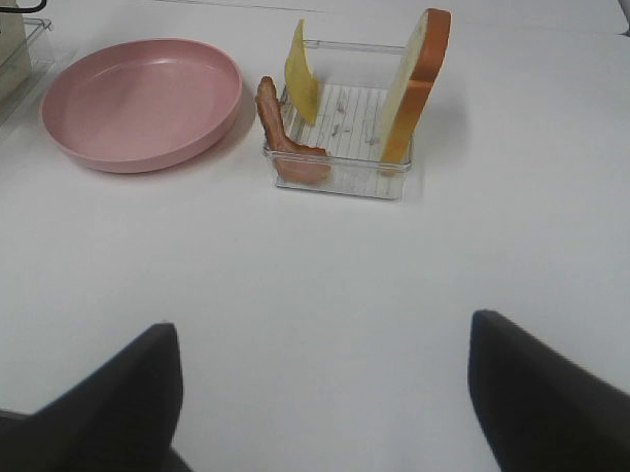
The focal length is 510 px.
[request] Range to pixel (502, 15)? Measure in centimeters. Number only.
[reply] 67.7
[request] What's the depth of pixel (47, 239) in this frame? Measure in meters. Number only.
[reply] 0.453
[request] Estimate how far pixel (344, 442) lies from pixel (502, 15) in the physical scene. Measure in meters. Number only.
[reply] 0.588
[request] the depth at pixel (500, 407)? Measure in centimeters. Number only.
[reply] 10.5
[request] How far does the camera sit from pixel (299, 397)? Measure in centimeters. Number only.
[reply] 36.2
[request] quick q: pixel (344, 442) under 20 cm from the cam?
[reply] No.
